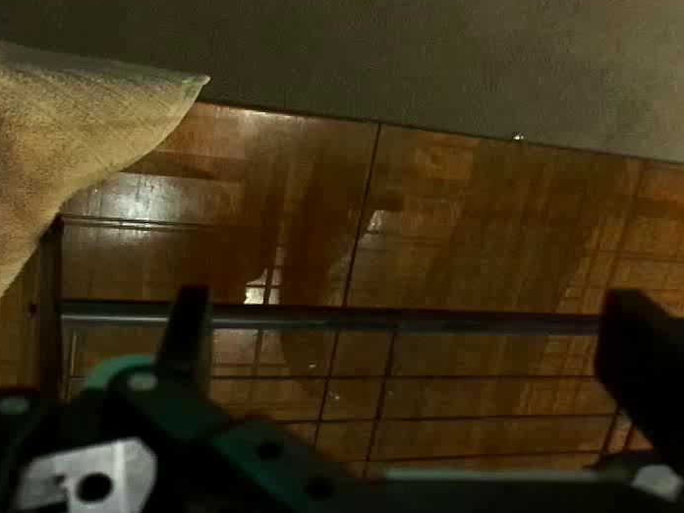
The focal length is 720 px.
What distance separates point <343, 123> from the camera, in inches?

21.4 inches

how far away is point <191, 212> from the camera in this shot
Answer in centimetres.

52.3 centimetres

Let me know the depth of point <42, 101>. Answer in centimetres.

43.3 centimetres

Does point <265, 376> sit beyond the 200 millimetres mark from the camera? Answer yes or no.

yes

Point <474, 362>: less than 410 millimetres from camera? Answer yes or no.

no

